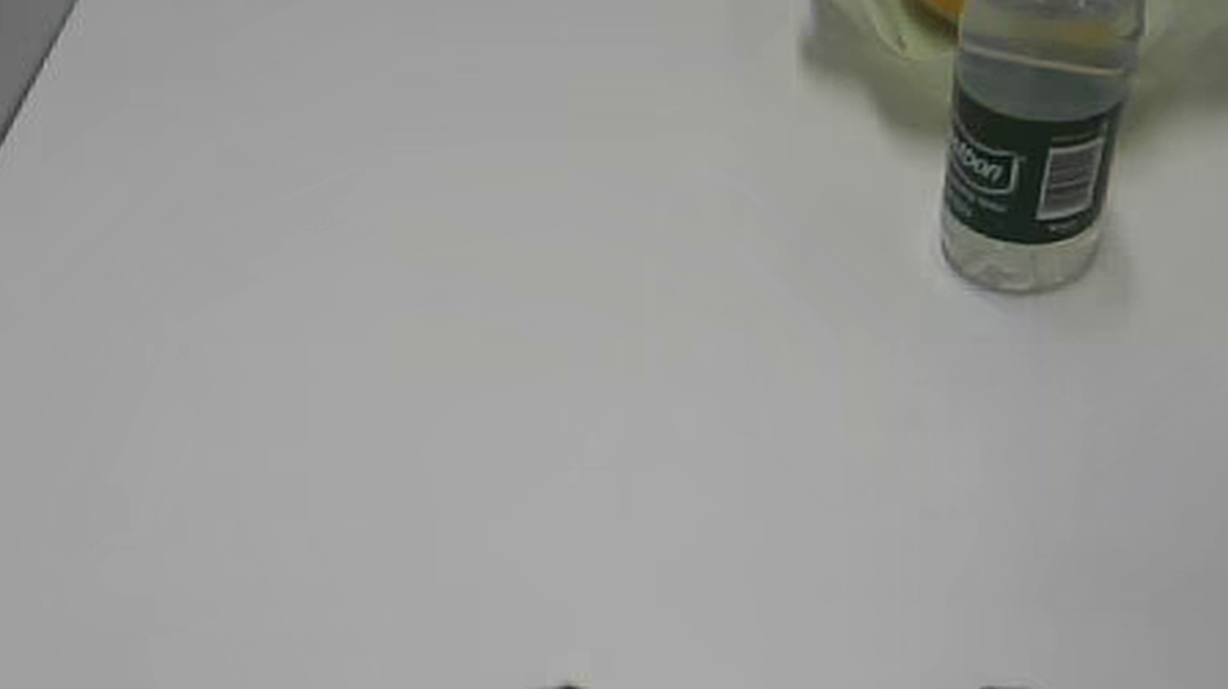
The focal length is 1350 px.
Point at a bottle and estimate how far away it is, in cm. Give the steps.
Location: (1053, 9)
Edge pixels: (960, 43), (1135, 60)
Size in the image = sqrt((1135 - 960)^2 + (60 - 43)^2) = 176 px
Real size: about 5.6 cm
Depth = focal length * real size / size in the image = 1350 * 5.6 / 176 = 43.0 cm
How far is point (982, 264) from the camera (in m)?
0.489
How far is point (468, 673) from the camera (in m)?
0.397
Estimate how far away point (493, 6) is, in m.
0.629
